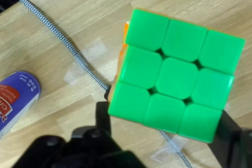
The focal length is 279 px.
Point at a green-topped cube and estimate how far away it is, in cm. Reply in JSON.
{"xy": [177, 77], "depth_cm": 14.2}
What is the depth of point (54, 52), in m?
0.365
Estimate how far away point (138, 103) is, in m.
0.146
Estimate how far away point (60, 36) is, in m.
0.345
